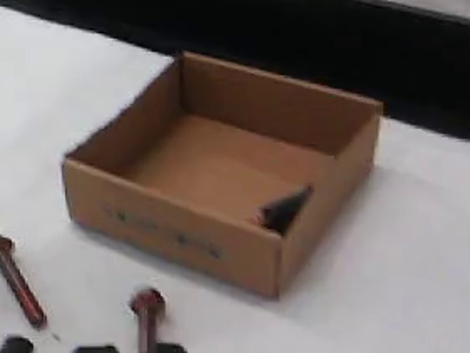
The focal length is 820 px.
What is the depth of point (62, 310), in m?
0.47
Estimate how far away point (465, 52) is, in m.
0.59
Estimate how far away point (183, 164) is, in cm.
55.5
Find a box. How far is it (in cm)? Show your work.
Location: (173, 231)
Edges: (113, 119), (343, 209)
Size in pixels = √((343 − 113)² + (209 − 119)²) = 247 px
Physical size ≈ 15.5 cm
Depth = focal length × physical size / size in pixels = 820 × 15.5 / 247 = 51.5 cm
